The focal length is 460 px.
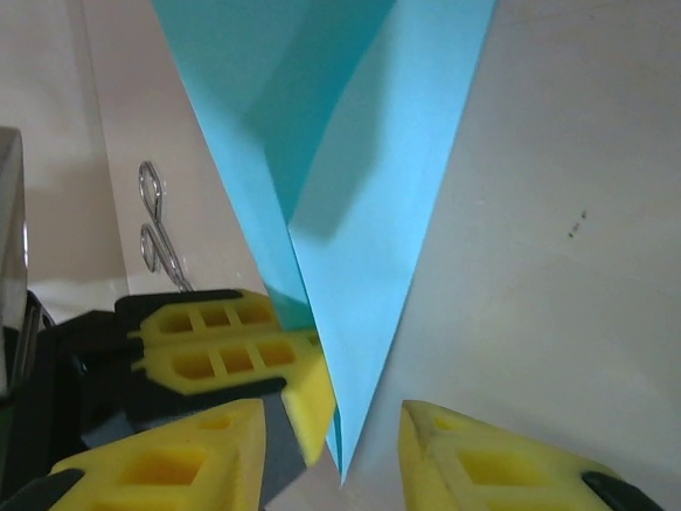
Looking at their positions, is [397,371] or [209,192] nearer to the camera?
[397,371]

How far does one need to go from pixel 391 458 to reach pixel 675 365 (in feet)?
0.37

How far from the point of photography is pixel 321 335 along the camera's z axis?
0.13 meters

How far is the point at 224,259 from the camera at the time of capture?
282 mm

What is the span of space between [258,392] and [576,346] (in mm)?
76

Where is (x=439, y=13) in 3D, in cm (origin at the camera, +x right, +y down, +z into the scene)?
(2.3, -5.6, 10.7)

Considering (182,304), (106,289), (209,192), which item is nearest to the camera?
(182,304)

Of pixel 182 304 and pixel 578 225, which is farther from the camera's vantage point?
pixel 182 304

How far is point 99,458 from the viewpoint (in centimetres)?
6.6

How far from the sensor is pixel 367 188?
124 millimetres

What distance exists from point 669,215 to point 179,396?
0.11 m

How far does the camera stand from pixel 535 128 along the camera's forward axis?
0.10m

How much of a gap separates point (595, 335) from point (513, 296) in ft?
0.07

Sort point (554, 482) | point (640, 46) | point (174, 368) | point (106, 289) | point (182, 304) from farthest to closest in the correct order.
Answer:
point (106, 289)
point (182, 304)
point (174, 368)
point (640, 46)
point (554, 482)

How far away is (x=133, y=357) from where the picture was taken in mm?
123

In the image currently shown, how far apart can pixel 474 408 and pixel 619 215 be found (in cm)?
7.0

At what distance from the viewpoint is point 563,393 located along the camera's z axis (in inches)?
4.38

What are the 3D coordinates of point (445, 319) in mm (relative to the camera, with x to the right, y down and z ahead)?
(31, 19, 138)

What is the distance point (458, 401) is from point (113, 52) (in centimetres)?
43.6

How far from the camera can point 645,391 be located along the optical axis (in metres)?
0.10

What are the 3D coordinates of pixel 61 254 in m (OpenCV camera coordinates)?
(-0.352, -0.002, 0.564)

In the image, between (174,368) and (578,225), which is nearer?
(578,225)

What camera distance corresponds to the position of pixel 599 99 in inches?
3.63
